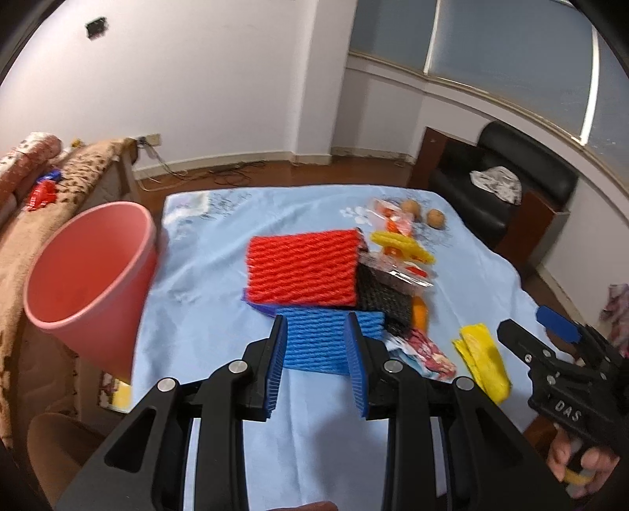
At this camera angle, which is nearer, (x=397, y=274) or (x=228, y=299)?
(x=397, y=274)

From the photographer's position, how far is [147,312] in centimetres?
18.6

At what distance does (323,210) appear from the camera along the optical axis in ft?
1.198

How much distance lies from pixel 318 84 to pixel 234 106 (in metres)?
0.582

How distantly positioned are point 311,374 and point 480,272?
30.0cm

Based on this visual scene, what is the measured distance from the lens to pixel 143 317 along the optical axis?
0.596 feet

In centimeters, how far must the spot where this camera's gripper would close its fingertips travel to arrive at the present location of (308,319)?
5.5

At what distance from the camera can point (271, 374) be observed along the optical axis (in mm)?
77

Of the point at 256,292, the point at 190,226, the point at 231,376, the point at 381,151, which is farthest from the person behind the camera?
the point at 381,151

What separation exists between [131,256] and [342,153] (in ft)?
6.607

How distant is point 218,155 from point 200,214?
148.6 cm

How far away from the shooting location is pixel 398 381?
0.224 ft

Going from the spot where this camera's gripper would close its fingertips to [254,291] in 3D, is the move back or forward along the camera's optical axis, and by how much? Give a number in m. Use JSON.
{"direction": "forward", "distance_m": 0.052}

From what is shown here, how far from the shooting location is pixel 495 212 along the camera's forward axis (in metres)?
0.900

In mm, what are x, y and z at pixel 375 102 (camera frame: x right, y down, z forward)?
(518, -1355, 1728)

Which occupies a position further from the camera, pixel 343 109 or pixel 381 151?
pixel 381 151

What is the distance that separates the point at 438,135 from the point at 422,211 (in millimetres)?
1032

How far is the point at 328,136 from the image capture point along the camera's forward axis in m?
1.635

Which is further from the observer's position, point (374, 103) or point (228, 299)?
point (374, 103)

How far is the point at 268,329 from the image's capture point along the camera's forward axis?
213mm

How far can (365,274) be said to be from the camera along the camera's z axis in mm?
225

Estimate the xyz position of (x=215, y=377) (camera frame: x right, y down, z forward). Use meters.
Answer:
(-0.034, 0.040, 0.069)

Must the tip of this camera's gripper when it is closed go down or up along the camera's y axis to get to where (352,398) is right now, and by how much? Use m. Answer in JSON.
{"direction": "down", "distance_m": 0.079}

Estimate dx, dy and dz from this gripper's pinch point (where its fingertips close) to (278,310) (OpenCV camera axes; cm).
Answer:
(-2.9, 0.6, 5.8)

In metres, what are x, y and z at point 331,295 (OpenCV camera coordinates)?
(0.012, 0.027, 0.178)

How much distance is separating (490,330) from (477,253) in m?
0.156

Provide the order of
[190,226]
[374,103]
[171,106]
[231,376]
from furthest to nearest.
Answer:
[374,103], [171,106], [190,226], [231,376]
